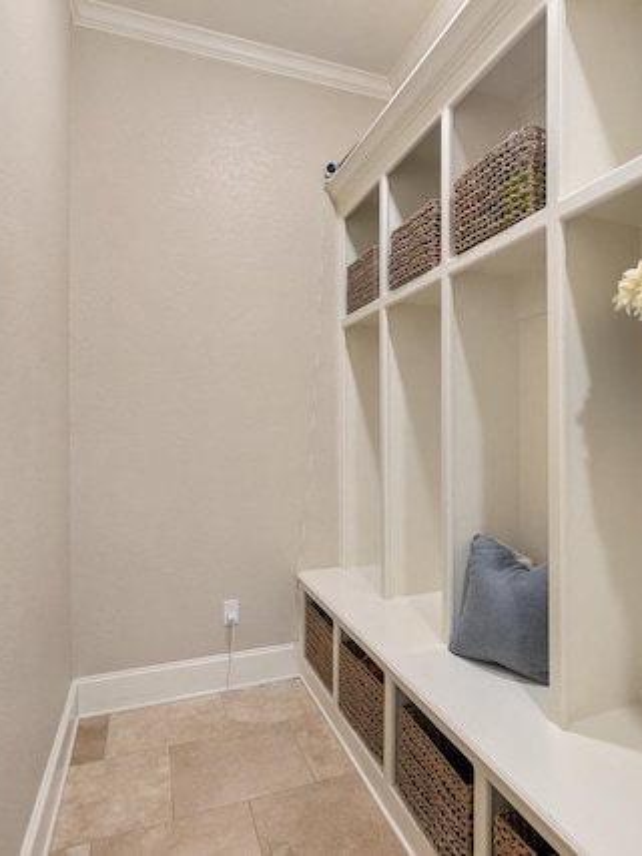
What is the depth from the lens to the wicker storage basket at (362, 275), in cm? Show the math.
Opposite edges: (376, 245), (348, 314)
Actual size parallel to the image plane ~ 33.9 cm
Size in the image = sqrt((376 - 348)**2 + (314 - 245)**2) = 74 px
Focal length ~ 580 px
Distance from the camera = focal length * actual size / size in the image = 580 * 33.9 / 74 = 265.7 cm
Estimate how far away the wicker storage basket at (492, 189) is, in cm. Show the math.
Opposite edges: (543, 127), (455, 253)
Actual size parallel to the image plane ~ 42.1 cm
Size in the image = sqrt((543 - 455)**2 + (253 - 127)**2) = 154 px
Distance from the camera = focal length * actual size / size in the image = 580 * 42.1 / 154 = 158.6 cm
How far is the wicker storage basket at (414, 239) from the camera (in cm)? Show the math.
Opposite edges: (438, 199), (390, 289)
Actual size parallel to the image plane ~ 37.0 cm
Size in the image = sqrt((438 - 390)**2 + (289 - 199)**2) = 102 px
Distance from the camera = focal length * actual size / size in the image = 580 * 37.0 / 102 = 210.4 cm
